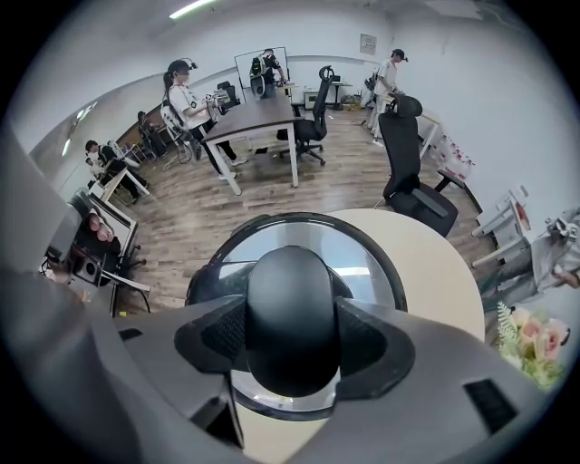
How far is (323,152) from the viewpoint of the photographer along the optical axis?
1863 mm

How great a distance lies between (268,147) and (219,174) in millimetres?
949

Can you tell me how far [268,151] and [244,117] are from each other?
963 mm

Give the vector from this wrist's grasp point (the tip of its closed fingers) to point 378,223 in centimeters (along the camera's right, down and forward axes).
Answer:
(29.3, -7.9, 30.4)

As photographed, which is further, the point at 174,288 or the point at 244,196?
the point at 244,196

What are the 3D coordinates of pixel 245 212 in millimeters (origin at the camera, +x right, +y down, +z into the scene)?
(-518, -204, 1443)

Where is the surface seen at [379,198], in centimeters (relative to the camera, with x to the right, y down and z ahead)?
(98.6, -36.6, 137.8)

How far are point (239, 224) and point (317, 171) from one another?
1.151m

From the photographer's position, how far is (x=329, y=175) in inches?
63.27

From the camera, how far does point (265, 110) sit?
1119 mm

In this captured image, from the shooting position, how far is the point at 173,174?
2.132 m

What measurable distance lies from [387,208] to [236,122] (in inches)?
68.40

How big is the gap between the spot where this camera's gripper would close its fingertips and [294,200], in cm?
140.3

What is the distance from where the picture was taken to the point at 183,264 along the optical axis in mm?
1197

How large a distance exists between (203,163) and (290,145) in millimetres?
1983

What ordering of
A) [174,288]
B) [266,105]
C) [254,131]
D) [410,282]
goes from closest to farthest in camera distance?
[410,282]
[254,131]
[174,288]
[266,105]

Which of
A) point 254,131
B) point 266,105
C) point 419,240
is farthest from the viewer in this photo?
point 266,105

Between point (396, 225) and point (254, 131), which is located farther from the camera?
point (254, 131)

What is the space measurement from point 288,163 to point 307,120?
2.095 feet

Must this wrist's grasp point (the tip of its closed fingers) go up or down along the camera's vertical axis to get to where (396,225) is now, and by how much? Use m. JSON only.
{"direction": "up", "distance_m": 0.073}

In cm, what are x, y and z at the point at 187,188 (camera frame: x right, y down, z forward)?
(-168.2, -68.8, 181.2)

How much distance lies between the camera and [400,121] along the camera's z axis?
63.8 centimetres

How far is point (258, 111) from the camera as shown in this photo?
1132 millimetres

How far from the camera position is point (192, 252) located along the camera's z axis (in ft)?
4.118

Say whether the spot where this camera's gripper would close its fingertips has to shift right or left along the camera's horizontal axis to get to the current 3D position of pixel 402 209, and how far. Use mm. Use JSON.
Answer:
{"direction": "right", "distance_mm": 783}

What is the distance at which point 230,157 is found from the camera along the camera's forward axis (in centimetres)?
177.1

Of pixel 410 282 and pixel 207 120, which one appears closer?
pixel 410 282
